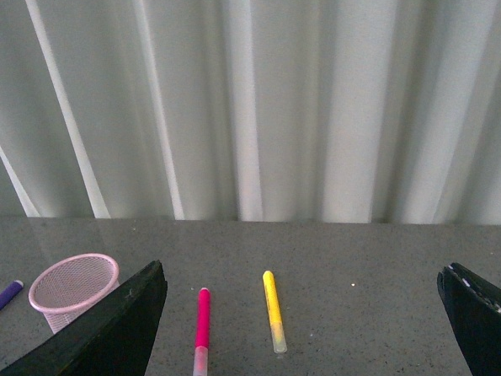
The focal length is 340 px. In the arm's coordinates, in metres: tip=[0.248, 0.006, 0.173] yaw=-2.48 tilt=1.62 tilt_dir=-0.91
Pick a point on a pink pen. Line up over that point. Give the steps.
Pink pen: pixel (202, 327)
Going straight down, the gripper lands: below the picture
Offset right in the picture ≈ -0.100 m
Offset up in the picture ≈ 0.221 m
Picture right, in the arm's axes = (cos(yaw), sin(yaw)) = (cos(-2.48), sin(-2.48)) = (-0.789, -0.614)
Picture up, in the arm's axes = (-sin(yaw), cos(yaw)) = (0.614, -0.789)
Move = offset right * picture right + offset up * picture up = -0.100 * (-0.789, -0.614) + 0.221 * (0.614, -0.789) = (0.215, -0.113) m
Target = tip + move = (0.248, 0.006) + (0.215, -0.113) = (0.463, -0.107) m
Distance to move = sqrt(0.215^2 + (-0.113)^2) = 0.243 m
Lined up before the move (within 0.02 m)? 0.243 >= 0.02, so no
